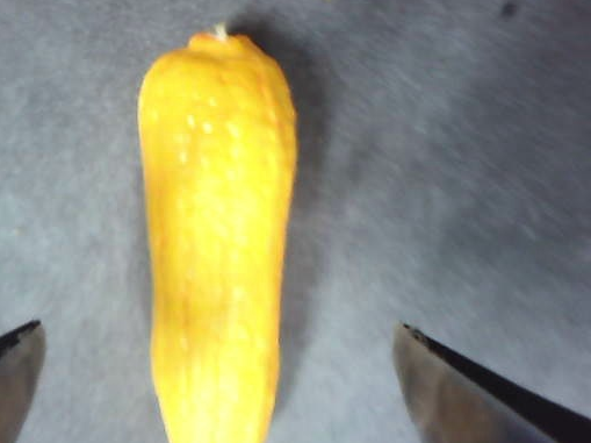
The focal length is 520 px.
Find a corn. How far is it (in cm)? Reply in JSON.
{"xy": [217, 249], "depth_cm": 13.0}
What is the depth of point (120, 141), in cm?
16.5
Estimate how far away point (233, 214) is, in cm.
12.7
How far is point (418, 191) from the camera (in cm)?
16.3
